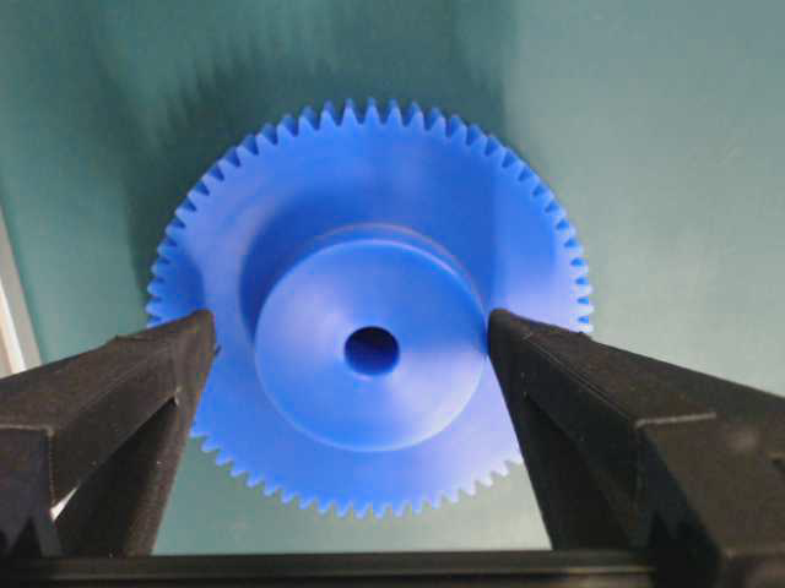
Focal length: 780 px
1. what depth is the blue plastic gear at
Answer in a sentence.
The depth is 6.3 inches.
